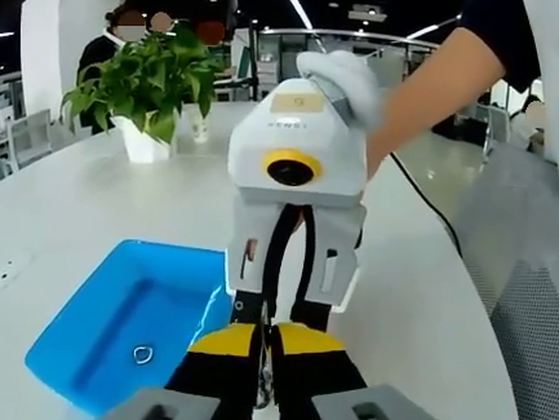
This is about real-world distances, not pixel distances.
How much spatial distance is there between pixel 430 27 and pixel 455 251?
623.3cm

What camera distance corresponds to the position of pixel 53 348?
0.13m

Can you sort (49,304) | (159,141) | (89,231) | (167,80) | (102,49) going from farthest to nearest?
(102,49) → (159,141) → (167,80) → (89,231) → (49,304)

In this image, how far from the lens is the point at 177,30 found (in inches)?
19.47

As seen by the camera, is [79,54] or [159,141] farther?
[79,54]

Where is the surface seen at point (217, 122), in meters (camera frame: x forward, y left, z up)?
(1.056, 0.252, 0.360)

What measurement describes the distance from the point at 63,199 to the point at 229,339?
54.2 centimetres

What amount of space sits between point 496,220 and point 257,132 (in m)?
0.35

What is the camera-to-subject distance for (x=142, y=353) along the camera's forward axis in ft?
0.60

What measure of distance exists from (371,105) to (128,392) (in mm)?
250

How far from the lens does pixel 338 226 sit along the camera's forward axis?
161mm

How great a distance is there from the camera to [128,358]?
0.18m

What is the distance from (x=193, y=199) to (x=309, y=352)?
1.279 feet

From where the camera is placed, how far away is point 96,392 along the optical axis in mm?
140

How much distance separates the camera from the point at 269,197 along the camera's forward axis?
165 millimetres

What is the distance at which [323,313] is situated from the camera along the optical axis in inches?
5.70

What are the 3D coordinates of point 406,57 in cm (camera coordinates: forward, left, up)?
(476.8, -279.3, 324.6)

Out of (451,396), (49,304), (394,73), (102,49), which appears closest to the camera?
(451,396)

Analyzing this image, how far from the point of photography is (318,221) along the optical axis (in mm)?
165

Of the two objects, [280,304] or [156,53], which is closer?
[280,304]

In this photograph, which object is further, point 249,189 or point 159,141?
point 159,141

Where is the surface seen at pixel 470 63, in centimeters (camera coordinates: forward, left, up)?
(19.1, -19.3, 14.1)

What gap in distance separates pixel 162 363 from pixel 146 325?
0.152 feet
